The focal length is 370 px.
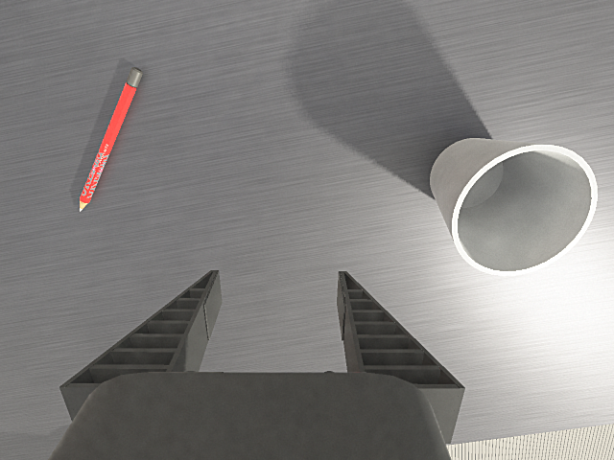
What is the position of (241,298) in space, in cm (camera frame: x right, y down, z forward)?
(-5.6, 5.9, 31.4)

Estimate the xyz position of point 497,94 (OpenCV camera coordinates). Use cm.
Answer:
(12.8, -9.1, 24.6)

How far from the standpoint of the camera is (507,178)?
262 millimetres

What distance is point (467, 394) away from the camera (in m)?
0.367

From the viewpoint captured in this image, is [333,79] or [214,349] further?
[214,349]

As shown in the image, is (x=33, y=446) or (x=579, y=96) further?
(x=33, y=446)

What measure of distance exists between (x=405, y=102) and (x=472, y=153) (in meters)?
0.061

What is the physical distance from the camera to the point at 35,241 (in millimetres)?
289

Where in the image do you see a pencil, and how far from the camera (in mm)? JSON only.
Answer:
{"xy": [110, 135], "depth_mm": 248}

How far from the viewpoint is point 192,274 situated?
30.3 centimetres

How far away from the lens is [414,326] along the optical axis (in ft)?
1.081

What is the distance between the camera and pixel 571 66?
24.0 centimetres

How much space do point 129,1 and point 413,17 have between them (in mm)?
173

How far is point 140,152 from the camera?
260mm

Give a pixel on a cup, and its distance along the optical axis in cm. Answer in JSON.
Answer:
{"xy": [512, 202], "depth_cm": 25.4}

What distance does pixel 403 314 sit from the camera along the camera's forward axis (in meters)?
0.324

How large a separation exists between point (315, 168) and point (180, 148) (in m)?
0.096

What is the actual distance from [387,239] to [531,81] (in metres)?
0.144

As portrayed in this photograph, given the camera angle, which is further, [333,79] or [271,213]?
[271,213]
